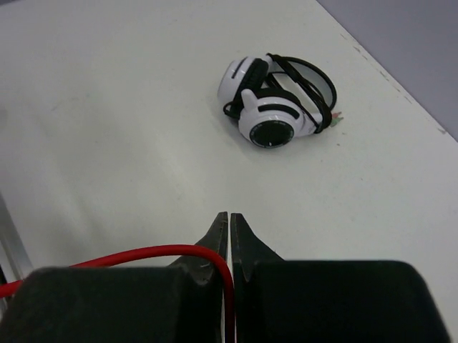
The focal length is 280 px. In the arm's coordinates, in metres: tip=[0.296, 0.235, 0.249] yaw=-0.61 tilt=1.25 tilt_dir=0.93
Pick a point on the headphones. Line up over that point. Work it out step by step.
Headphones: pixel (270, 114)
Where the gripper would land: (211, 264)
Offset right in the image ~ 0.076 m
Offset up in the image ~ 0.192 m
Image right, in the arm's axes = (cos(yaw), sin(yaw)) = (cos(-0.61), sin(-0.61)) = (0.820, -0.573)
Image up, in the arm's axes = (-sin(yaw), cos(yaw)) = (0.573, 0.820)
Move = offset right * image right + offset up * image up = 0.076 * (0.820, -0.573) + 0.192 * (0.573, 0.820) = (0.172, 0.114) m
Target = tip + move = (0.296, 0.235) + (0.172, 0.114) = (0.468, 0.349) m
Distance to move = sqrt(0.172**2 + 0.114**2) = 0.206 m
Lined up to begin with (within 0.02 m)? 0.206 >= 0.02, so no
